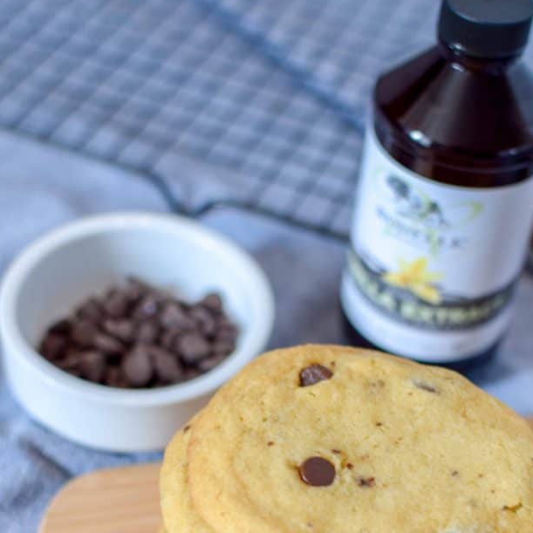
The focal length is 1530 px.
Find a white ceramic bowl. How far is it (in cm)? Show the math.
Pixel: (94, 272)
Endpoints: (9, 377), (249, 256)
Span in pixels = √((249 − 9)² + (377 − 256)²) = 269 px
True span ≈ 8.9 cm
Depth = focal length × true span ÷ span in pixels = 1530 × 8.9 ÷ 269 = 50.6 cm
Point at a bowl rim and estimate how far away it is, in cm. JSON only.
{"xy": [128, 224], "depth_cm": 52.2}
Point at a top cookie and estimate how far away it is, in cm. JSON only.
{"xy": [370, 484], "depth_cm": 38.5}
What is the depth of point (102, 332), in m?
0.51
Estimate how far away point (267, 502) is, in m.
0.38
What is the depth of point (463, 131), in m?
0.44
